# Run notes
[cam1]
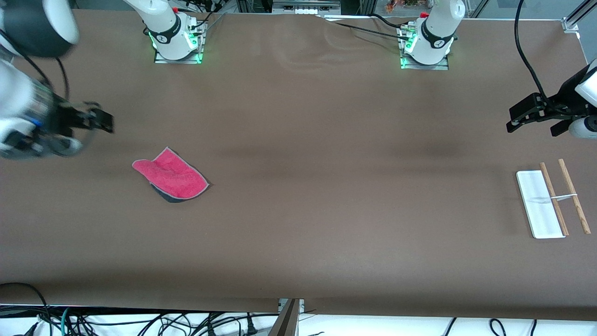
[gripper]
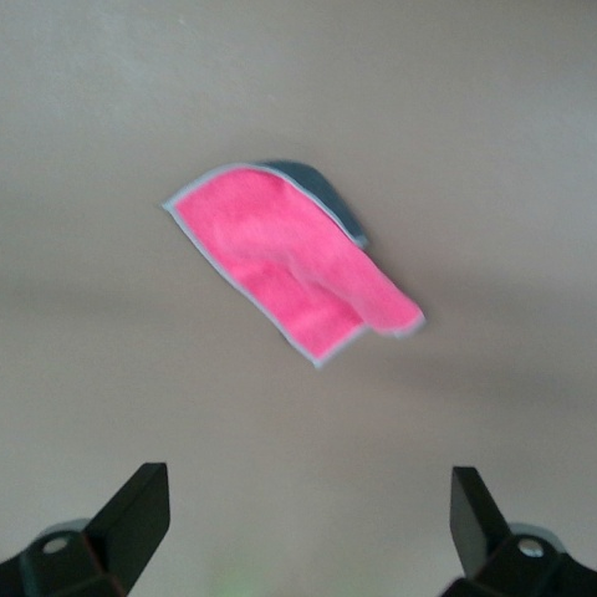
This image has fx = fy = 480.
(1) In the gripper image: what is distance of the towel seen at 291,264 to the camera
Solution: 492 millimeters
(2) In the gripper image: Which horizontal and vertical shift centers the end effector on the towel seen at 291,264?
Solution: 42 millimeters to the left and 58 millimeters up
